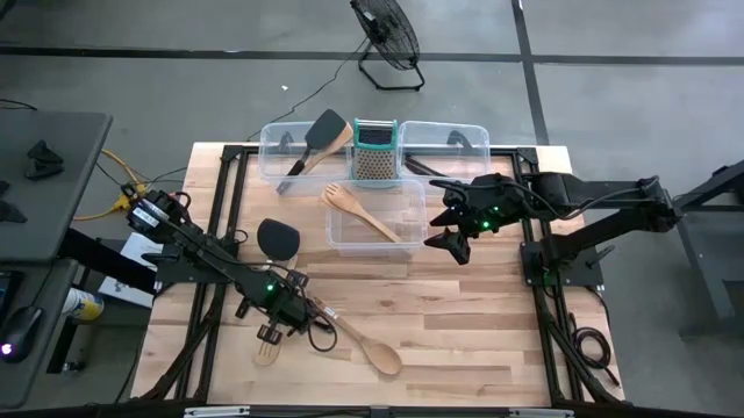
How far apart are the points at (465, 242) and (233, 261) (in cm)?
44.0
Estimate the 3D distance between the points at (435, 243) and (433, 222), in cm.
6.5
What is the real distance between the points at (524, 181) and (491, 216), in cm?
8.6
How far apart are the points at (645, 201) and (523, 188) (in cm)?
21.1
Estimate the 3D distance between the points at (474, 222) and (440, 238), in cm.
7.4
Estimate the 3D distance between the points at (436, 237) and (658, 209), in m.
0.39
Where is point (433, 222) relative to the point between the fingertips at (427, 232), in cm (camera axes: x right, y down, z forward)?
1.4, -2.2, 1.1
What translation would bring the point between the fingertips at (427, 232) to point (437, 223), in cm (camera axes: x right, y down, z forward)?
2.4, -1.9, 1.0
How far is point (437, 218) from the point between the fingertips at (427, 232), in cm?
3.7
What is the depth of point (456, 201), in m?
0.66
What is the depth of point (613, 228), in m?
0.77
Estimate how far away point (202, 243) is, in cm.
67.4
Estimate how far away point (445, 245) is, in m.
0.66
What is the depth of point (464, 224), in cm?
70.3
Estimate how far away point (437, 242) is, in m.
0.73
